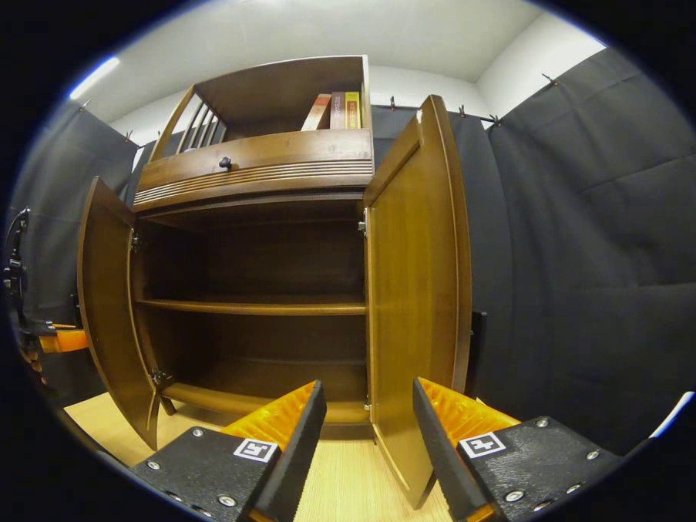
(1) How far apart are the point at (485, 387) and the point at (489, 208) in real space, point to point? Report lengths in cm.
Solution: about 85.3 cm
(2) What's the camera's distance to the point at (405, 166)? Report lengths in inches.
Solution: about 8.0 in
